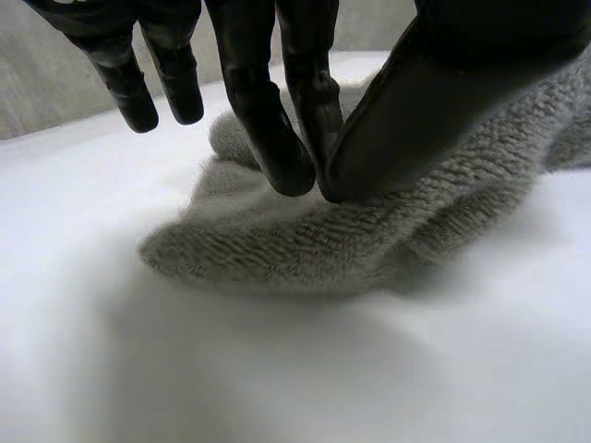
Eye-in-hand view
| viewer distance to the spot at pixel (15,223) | 25.0 cm |
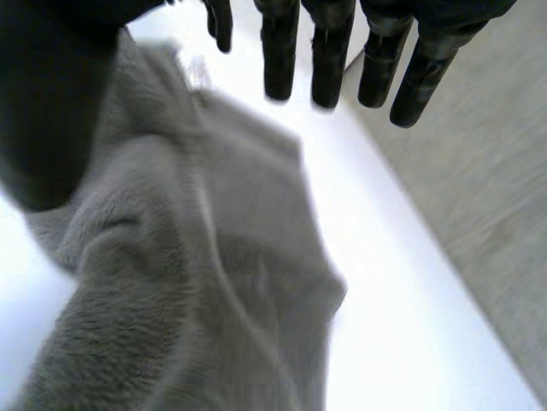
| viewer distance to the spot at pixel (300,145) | 55.6 cm |
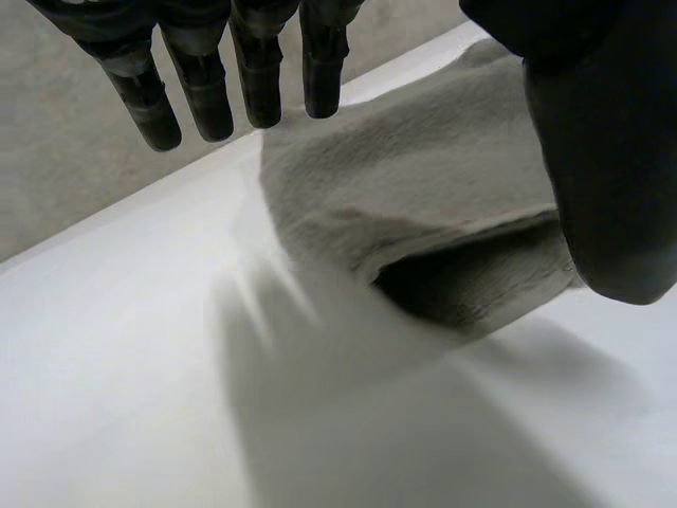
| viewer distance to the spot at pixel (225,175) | 51.3 cm |
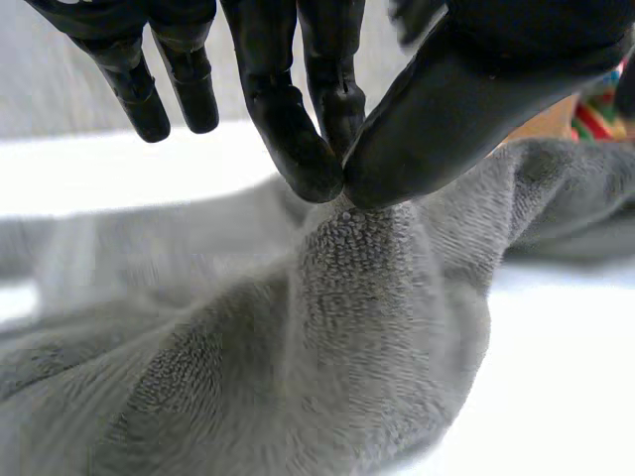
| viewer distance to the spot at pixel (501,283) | 27.4 cm |
